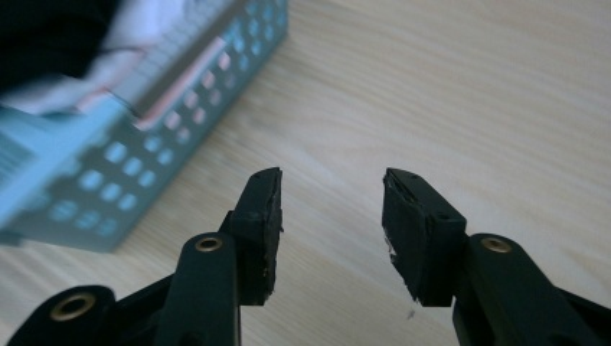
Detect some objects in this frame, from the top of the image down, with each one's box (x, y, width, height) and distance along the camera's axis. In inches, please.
black cloth: [0, 0, 121, 92], 7.4 in
light blue plastic basket: [0, 0, 288, 251], 4.9 in
white cloth: [0, 0, 200, 115], 8.0 in

